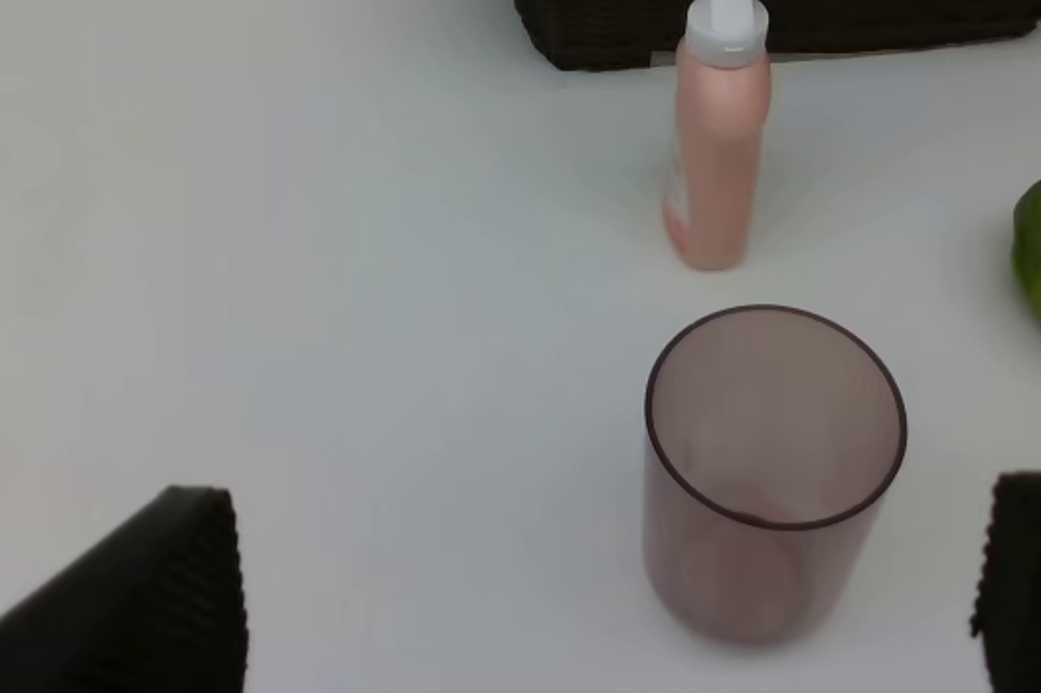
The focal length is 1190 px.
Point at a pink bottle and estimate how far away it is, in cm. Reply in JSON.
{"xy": [721, 60], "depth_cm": 40.6}
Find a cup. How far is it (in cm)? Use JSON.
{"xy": [775, 415], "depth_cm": 36.9}
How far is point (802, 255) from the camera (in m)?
0.48
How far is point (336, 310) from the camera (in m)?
0.46
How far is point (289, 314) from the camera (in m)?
0.46
